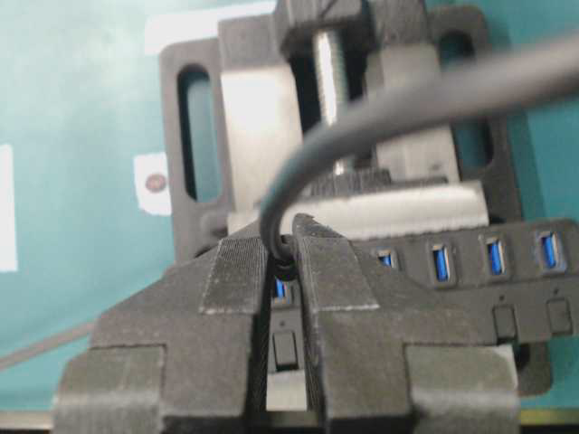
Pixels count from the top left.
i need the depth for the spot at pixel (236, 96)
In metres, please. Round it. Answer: 0.26 meters
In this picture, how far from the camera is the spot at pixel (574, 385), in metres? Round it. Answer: 0.27 meters
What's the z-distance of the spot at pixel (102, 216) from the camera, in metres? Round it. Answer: 0.29 meters
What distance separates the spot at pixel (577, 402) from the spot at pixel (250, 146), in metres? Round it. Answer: 0.19 meters
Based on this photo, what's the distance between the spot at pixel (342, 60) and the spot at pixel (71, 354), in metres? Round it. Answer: 0.18 meters
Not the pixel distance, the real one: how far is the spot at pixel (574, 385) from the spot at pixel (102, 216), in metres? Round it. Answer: 0.24 meters
